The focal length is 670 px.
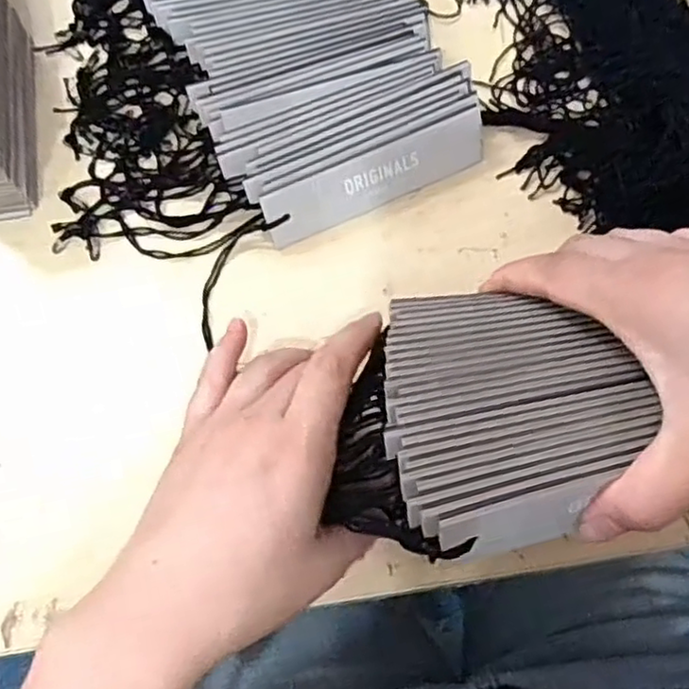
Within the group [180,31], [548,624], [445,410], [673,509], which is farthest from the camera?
[548,624]

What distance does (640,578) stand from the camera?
1.458 ft

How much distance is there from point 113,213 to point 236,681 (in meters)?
0.29

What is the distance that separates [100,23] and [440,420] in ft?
1.13

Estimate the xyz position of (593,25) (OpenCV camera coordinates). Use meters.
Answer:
(0.149, -0.190, 0.403)

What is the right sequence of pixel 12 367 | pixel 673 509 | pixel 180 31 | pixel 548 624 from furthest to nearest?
pixel 548 624
pixel 180 31
pixel 12 367
pixel 673 509

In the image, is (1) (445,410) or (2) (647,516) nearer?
(2) (647,516)

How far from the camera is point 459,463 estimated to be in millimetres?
222

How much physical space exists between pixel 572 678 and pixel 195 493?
10.89 inches

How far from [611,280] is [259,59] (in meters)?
0.24

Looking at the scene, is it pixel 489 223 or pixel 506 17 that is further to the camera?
pixel 506 17

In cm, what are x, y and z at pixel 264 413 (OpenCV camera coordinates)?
(-3.1, 2.7, 26.0)

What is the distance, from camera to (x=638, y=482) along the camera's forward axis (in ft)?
0.66

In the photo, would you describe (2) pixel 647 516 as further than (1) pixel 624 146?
No

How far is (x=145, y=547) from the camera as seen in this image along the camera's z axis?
0.24m

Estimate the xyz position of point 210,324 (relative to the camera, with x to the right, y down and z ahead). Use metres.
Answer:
(-0.067, -0.010, 0.341)

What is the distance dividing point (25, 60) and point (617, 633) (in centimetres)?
49.7

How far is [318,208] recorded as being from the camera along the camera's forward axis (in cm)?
35.3

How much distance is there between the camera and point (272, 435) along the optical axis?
9.80 inches

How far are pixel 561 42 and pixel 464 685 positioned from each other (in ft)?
1.28

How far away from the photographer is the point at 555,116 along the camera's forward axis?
38.7cm

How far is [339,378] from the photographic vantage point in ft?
0.87

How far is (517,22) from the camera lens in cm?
42.0
